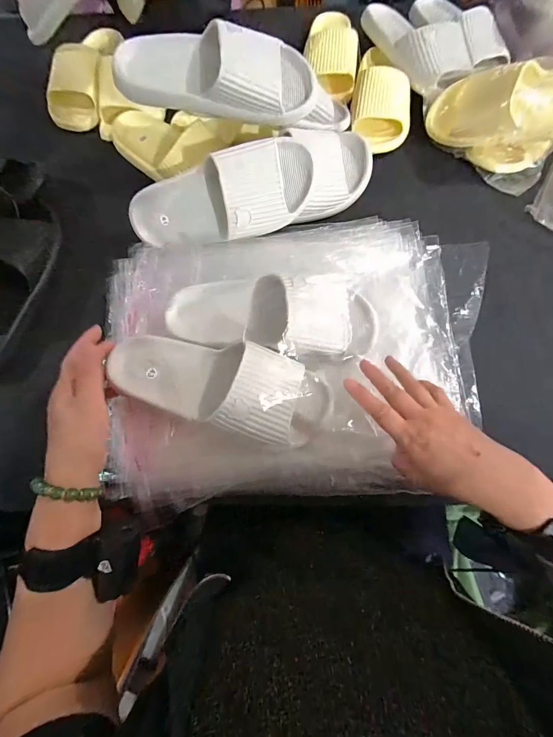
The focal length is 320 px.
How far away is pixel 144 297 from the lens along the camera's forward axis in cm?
44.5

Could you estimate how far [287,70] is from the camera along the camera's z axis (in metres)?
0.437

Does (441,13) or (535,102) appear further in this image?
(441,13)

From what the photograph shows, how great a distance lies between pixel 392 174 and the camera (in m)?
0.560

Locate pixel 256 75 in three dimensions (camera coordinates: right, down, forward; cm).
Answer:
(-2.5, -36.9, 41.6)

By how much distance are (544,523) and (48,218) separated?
709mm

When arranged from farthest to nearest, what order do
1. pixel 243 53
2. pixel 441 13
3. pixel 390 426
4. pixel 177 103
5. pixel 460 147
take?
pixel 441 13 → pixel 460 147 → pixel 177 103 → pixel 243 53 → pixel 390 426

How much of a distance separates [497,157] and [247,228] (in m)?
0.427

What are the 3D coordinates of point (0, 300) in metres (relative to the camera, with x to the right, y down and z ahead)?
(-0.373, -0.092, 0.447)

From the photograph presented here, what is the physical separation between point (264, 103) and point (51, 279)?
1.264 ft

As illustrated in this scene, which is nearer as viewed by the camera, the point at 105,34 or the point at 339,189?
the point at 339,189

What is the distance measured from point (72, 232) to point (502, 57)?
81.2cm

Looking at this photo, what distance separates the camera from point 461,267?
408 millimetres

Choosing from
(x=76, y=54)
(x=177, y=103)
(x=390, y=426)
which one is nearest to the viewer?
(x=390, y=426)

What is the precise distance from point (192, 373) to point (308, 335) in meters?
0.145

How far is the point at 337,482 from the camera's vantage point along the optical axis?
0.369 m

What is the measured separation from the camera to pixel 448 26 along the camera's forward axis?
0.568 m

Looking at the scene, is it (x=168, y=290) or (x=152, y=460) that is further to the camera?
(x=168, y=290)

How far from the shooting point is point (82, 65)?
59.6 cm

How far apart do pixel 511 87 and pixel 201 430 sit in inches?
24.50

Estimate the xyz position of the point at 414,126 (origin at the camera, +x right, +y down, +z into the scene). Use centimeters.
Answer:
(23.6, -41.2, 55.4)

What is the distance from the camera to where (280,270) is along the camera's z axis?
1.348 feet

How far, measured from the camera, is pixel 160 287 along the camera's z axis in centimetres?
44.8
